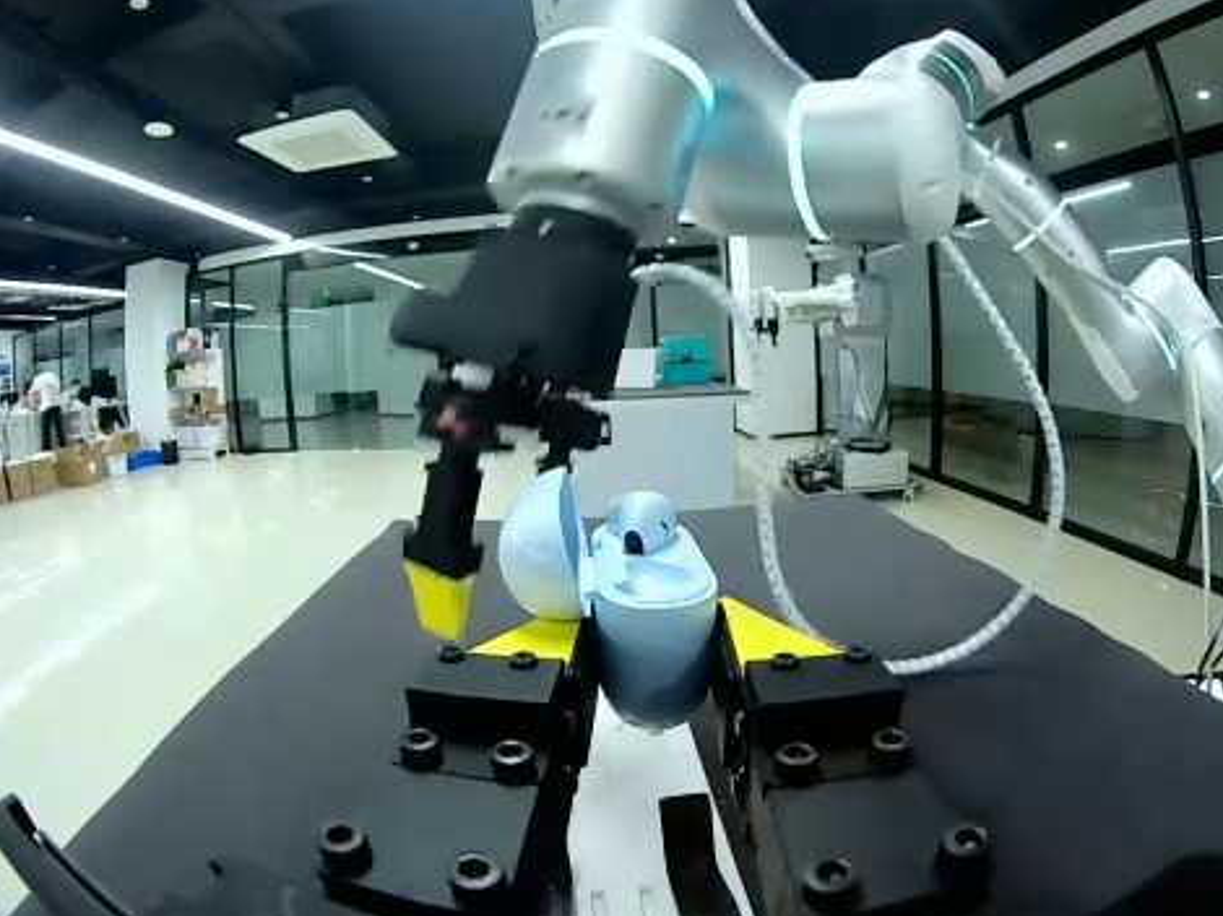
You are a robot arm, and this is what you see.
camera range to the pale blue earbud case at (657,636): 9.8 centimeters
the pale blue earbud case at (657,636) span across: 2.5 centimeters
